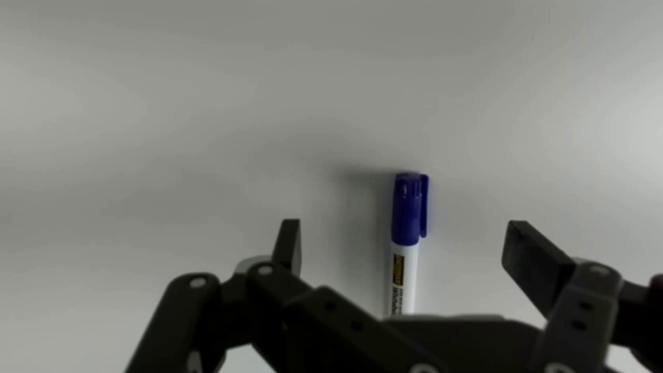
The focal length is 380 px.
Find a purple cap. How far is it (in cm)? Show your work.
Position in the image: (408, 213)
Endpoints: (408, 245), (411, 174)
Size in pixels = sqrt((411 - 408)**2 + (245 - 174)**2) = 71 px
Physical size ~ 4.0 cm
Depth = focal length * physical size / size in pixels = 380 * 4.0 / 71 = 21.4 cm
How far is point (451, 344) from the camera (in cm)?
8.7
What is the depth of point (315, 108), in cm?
19.8
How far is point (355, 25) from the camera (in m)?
0.182
